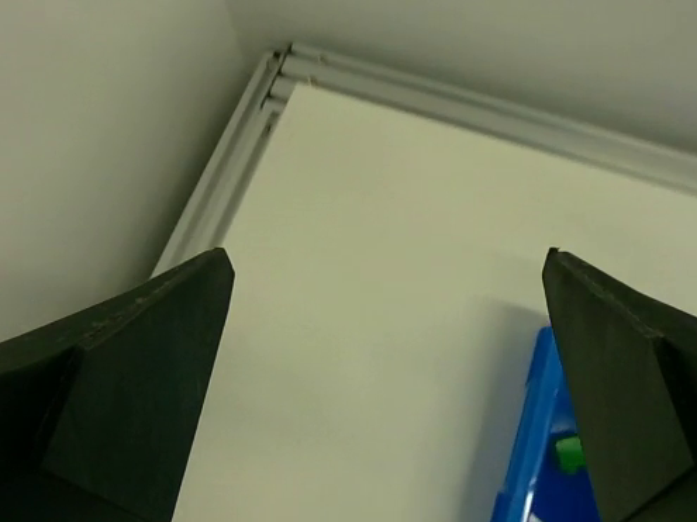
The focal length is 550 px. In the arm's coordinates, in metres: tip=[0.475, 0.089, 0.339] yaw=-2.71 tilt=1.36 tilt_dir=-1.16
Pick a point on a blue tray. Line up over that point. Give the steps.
Blue tray: pixel (551, 415)
Where the gripper would land: (371, 407)
Offset right in the picture ~ 0.119 m
Offset up in the picture ~ -0.015 m
Picture right, in the arm's axes = (cos(yaw), sin(yaw)) = (cos(-2.71), sin(-2.71)) = (-0.908, -0.418)
Picture up, in the arm's axes = (-sin(yaw), cos(yaw)) = (0.418, -0.908)
Move = offset right * picture right + offset up * picture up = 0.119 * (-0.908, -0.418) + (-0.015) * (0.418, -0.908) = (-0.114, -0.036) m
New position = tip + move = (0.475, 0.089) + (-0.114, -0.036) = (0.361, 0.053) m
Distance to move = sqrt((-0.114)**2 + (-0.036)**2) = 0.120 m
Already lined up (within 0.02 m)? 0.120 >= 0.02, so no
